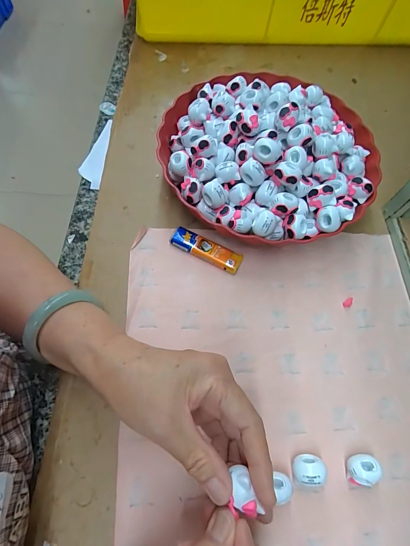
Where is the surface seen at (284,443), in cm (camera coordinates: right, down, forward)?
(6.8, 14.6, 24.5)

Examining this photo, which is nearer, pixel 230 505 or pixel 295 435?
pixel 230 505

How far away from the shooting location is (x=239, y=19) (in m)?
0.529

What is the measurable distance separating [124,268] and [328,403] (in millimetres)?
235

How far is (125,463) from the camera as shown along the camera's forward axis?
9.12 inches

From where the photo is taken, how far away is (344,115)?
1.178 ft

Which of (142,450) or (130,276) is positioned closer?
(142,450)

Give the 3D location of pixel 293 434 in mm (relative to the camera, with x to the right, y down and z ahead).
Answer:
(77, 141, 249)

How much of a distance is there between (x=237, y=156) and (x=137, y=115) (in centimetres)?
18.8

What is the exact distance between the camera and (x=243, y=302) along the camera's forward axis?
11.56 inches

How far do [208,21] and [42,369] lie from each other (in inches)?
24.96

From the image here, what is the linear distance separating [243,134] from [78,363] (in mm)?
269

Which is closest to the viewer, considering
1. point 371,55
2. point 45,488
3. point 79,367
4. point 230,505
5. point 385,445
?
point 230,505

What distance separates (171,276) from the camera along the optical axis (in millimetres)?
302

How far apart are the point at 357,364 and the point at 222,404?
6.55 inches

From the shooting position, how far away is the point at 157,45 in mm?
452

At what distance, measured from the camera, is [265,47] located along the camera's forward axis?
47.2 centimetres

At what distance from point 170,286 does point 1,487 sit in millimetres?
191

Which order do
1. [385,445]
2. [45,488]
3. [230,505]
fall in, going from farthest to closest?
[385,445] > [45,488] > [230,505]

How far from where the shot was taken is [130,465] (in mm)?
232

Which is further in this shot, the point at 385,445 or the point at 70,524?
the point at 385,445

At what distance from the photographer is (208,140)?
0.284 meters

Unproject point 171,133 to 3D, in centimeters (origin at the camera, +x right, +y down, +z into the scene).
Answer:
(-4.0, -16.8, 34.5)
